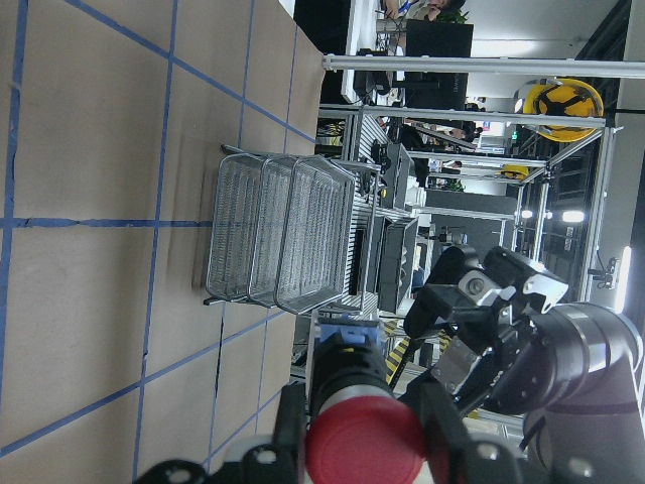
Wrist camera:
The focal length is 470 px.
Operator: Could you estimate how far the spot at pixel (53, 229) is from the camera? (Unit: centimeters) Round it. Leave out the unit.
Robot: 51
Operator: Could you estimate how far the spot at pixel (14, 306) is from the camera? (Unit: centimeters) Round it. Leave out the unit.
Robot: 48
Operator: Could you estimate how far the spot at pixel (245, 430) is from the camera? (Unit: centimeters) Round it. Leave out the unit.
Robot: 112
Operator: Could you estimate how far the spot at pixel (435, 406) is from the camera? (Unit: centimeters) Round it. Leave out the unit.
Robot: 13
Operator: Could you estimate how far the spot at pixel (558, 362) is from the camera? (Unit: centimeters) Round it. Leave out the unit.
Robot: 29
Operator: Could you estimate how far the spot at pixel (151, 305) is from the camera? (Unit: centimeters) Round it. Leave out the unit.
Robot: 70
